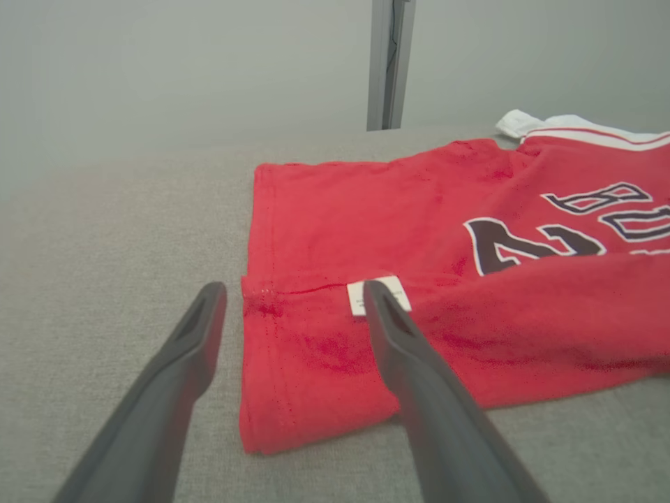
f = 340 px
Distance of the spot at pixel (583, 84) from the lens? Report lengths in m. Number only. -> 0.672
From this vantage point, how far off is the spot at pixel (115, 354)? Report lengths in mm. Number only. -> 167
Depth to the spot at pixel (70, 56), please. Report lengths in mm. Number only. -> 541
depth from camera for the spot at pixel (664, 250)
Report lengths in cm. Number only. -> 21.1
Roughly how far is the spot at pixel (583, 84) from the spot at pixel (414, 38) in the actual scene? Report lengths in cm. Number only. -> 33.5
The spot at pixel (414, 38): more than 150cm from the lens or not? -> No.
